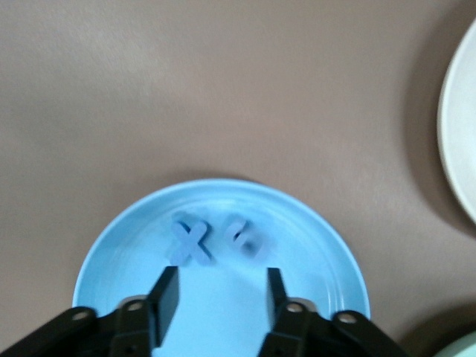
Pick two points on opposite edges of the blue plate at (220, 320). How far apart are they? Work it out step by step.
Real span ≈ 17.6 cm
Edges: (82, 268), (358, 268)
Span in pixels = 358 - 82 = 276 px
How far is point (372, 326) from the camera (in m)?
0.10
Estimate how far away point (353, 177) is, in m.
0.20
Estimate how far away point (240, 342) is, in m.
0.21
